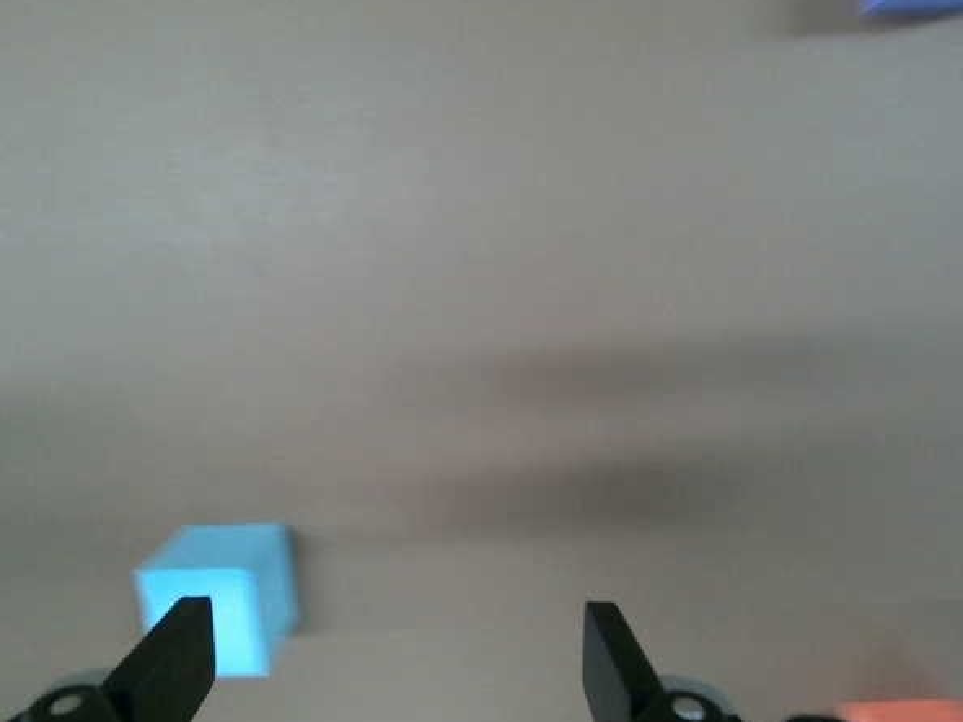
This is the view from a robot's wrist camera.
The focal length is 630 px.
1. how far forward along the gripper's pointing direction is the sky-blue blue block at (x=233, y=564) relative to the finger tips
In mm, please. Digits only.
153
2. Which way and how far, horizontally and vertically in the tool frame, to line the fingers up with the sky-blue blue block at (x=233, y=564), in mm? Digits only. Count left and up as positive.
[96, -51]
